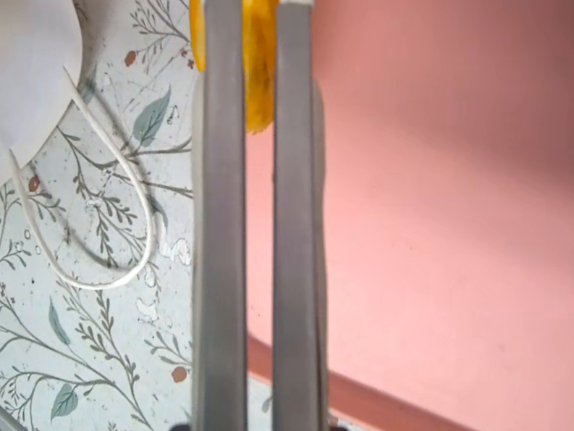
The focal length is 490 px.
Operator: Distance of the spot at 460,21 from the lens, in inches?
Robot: Approximately 6.3 inches
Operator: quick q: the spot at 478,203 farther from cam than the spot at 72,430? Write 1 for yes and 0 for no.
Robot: 0
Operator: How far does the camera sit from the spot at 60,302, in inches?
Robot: Approximately 11.1 inches
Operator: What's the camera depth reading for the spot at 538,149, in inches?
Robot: Approximately 6.2 inches
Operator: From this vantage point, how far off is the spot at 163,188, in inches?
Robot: Approximately 9.1 inches
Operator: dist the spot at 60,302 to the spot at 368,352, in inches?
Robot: Approximately 7.2 inches
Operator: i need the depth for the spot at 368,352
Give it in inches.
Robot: Approximately 7.8 inches
